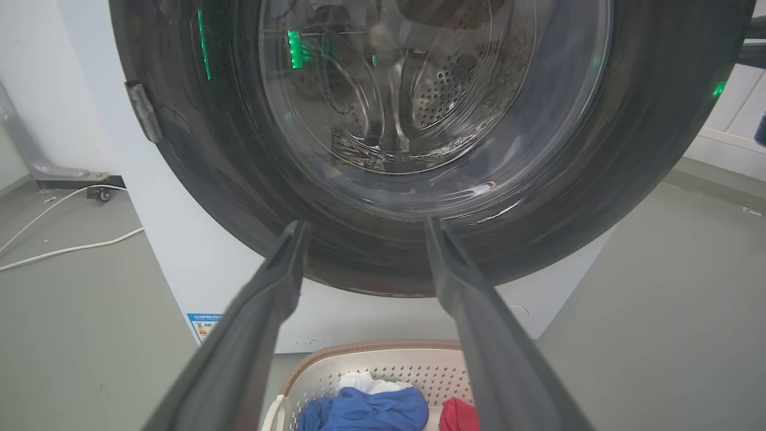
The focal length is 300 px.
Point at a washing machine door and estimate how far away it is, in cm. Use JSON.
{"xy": [598, 197], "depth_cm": 30.0}
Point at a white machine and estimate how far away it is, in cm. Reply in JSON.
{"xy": [180, 251], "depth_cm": 35.6}
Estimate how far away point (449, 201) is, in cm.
35.6
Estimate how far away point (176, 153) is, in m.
0.247
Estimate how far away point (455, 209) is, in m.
0.346
